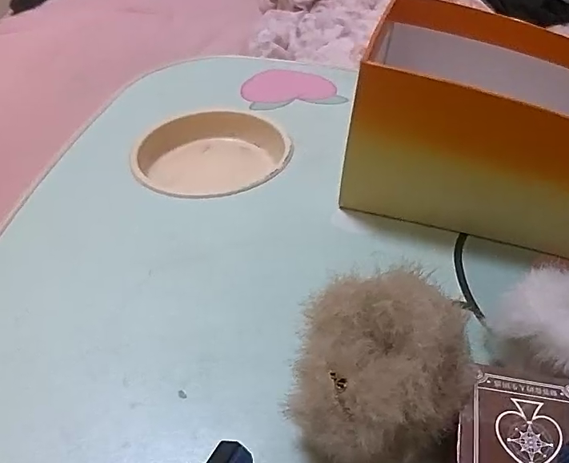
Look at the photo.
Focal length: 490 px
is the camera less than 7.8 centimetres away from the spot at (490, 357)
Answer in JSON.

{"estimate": false}

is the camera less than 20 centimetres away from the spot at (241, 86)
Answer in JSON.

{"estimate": false}

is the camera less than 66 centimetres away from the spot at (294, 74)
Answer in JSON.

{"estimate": true}

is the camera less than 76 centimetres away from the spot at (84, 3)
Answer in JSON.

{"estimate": false}

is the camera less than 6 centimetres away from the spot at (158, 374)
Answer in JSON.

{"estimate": false}

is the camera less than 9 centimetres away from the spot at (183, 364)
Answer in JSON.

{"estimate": false}

